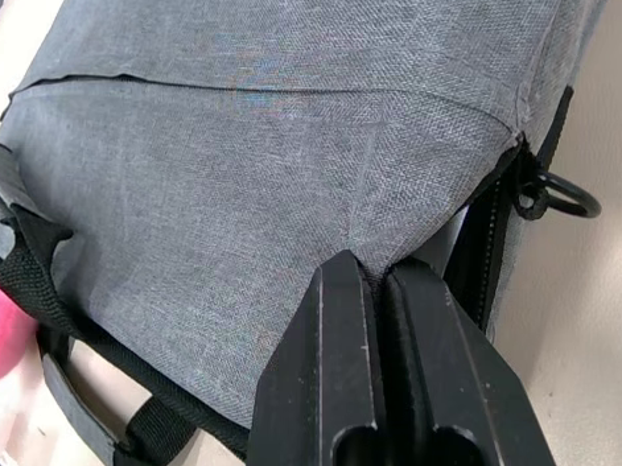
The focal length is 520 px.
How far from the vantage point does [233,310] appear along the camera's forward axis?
4.59 inches

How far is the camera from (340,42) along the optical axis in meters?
0.12

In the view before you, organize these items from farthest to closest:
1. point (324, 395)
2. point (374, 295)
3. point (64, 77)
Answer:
point (64, 77) > point (374, 295) > point (324, 395)

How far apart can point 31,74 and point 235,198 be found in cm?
21.1

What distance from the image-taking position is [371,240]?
93mm

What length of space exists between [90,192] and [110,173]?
1.7cm

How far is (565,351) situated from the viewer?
11.9cm

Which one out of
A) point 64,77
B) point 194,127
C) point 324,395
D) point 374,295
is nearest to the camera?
point 324,395

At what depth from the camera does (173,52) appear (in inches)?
6.32

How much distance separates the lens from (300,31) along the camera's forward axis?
0.409ft

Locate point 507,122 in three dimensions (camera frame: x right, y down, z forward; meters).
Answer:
(0.036, -0.020, 0.092)

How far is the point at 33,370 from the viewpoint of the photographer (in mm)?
296

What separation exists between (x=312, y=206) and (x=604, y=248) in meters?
0.07

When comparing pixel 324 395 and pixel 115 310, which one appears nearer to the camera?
pixel 324 395

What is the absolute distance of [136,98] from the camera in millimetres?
171

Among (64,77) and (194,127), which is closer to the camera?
(194,127)

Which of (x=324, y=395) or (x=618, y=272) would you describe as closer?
(x=324, y=395)

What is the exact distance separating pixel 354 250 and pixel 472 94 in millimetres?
36

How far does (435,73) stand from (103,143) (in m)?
0.13

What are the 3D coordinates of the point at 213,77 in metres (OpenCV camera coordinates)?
(-0.027, -0.043, 0.143)

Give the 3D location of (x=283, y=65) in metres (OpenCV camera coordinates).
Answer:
(-0.007, -0.041, 0.125)

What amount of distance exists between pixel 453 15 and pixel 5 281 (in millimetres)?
170

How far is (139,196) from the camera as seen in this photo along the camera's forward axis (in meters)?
0.15
